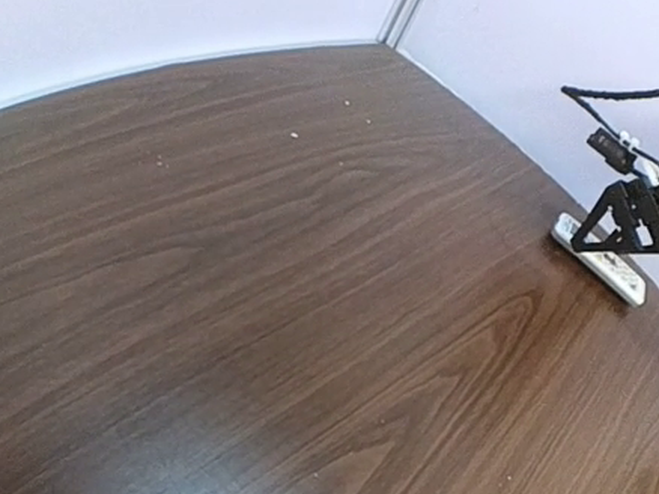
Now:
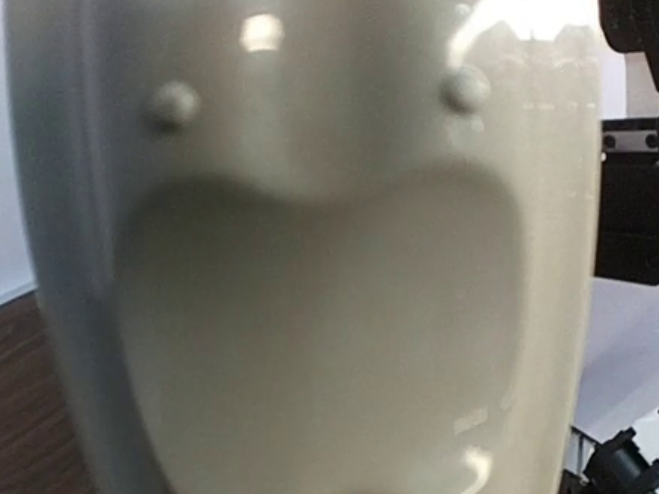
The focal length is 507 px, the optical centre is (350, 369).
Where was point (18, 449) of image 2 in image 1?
[204, 205]
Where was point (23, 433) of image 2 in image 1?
[211, 189]
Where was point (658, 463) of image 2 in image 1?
out of view
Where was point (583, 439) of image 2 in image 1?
out of view
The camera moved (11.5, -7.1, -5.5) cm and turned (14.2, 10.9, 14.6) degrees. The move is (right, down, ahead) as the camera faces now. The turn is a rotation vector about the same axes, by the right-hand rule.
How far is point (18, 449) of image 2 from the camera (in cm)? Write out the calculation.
In image 1: (204, 205)
Lens distortion: too large to triangulate
Estimated depth ≈ 39.9 cm
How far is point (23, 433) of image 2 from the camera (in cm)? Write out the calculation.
In image 1: (211, 189)
Lens distortion: too large to triangulate
Estimated depth ≈ 41.3 cm
